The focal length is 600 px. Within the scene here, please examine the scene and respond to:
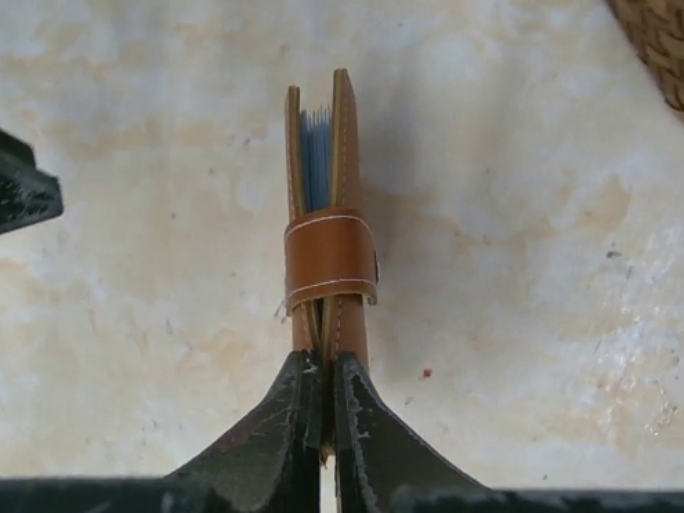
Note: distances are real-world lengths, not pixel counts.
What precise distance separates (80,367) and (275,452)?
0.745 ft

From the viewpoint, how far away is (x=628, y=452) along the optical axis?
0.223 meters

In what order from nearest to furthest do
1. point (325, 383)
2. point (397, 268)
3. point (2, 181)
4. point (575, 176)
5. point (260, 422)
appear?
1. point (260, 422)
2. point (325, 383)
3. point (2, 181)
4. point (575, 176)
5. point (397, 268)

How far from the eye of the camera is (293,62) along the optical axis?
0.233 metres

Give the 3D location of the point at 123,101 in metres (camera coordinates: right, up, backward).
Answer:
(-0.092, 0.065, -0.253)

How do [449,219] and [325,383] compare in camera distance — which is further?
[449,219]

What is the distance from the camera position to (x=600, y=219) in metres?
0.214

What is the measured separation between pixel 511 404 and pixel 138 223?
0.173 metres

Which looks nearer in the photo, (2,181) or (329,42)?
(2,181)

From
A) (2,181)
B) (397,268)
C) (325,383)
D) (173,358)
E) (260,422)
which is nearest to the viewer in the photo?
(260,422)

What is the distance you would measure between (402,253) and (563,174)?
0.065 metres

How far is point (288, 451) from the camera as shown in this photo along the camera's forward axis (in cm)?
8.3

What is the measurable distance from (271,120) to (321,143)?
0.075 meters

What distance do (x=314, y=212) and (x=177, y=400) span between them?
0.502 ft

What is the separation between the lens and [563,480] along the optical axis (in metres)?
0.230

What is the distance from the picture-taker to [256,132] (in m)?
0.241

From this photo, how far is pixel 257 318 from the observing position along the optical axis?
25.2 centimetres

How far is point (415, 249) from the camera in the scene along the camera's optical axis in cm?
23.2

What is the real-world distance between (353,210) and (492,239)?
89 millimetres

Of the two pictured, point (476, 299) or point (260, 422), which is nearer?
point (260, 422)

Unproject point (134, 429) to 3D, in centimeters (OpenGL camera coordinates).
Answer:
(-9.7, -8.1, -27.5)

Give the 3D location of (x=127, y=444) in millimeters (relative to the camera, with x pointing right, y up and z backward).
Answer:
(-101, -89, -278)

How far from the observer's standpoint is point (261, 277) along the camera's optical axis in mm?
249
